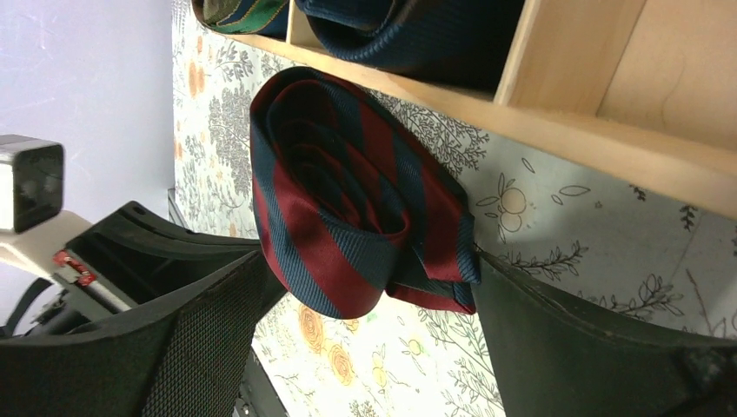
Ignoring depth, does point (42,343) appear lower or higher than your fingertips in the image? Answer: Lower
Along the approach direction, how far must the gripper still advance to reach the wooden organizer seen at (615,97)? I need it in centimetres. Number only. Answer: 1.0
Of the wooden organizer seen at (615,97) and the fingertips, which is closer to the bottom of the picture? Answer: The fingertips
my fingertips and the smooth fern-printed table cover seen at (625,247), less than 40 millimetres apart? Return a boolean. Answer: False
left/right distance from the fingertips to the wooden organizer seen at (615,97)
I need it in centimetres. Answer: right 6.9
